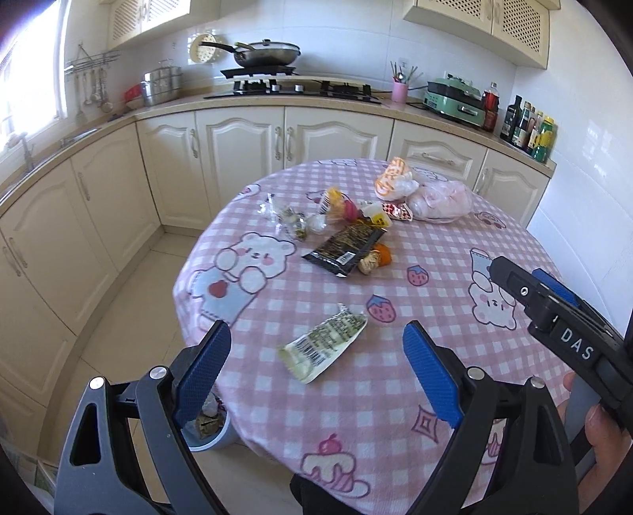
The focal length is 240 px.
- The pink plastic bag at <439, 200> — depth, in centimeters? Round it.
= 32
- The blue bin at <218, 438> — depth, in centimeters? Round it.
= 44
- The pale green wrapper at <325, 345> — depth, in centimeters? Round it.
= 19
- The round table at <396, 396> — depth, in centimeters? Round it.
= 16
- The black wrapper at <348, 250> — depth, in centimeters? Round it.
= 26
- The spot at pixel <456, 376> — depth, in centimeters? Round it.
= 7
